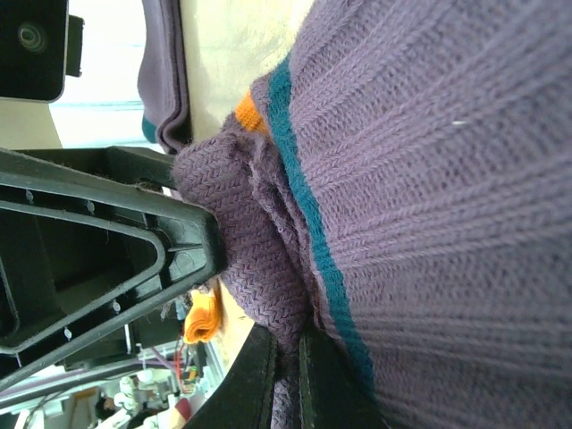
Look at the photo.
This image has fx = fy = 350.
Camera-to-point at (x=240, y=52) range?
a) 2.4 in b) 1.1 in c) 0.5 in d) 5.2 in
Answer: d
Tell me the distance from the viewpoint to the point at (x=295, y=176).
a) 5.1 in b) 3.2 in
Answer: b
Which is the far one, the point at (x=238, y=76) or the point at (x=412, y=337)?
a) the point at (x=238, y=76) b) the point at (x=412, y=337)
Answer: a
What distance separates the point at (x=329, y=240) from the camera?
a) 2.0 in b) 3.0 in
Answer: b
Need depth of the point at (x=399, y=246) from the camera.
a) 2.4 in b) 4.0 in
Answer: a
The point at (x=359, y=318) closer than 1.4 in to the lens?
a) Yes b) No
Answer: b
